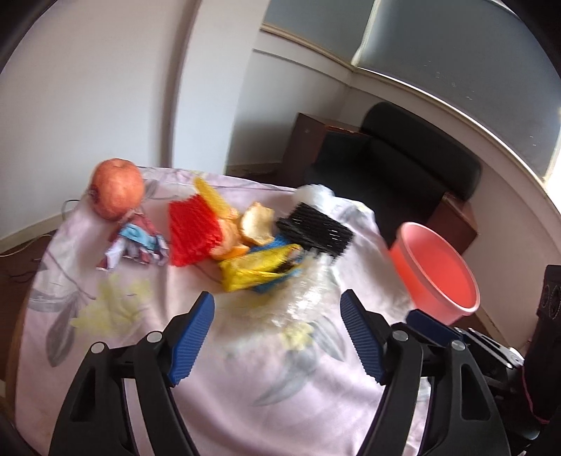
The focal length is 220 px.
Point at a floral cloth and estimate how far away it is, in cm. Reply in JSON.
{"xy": [259, 391], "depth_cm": 14.7}
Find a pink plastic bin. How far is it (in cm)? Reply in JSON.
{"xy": [448, 285], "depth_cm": 36.4}
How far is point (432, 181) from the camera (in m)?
0.916
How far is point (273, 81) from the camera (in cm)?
102.3
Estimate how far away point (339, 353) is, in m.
0.193
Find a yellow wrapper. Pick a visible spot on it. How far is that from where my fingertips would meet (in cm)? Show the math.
Where the fingertips would meet: at (278, 294), depth ~ 13.1 cm
Yellow wrapper: at (252, 269), depth ~ 21.2 cm
Forward = object depth - fingertip depth = 21.2 - 13.1 = 8.1 cm
Right of the fingertips ~ -2.6 cm
Down from the fingertips ~ -0.3 cm
Total distance = sqrt(forward**2 + right**2 + down**2) = sqrt(8.1**2 + (-2.6)**2 + (-0.3)**2) = 8.5 cm
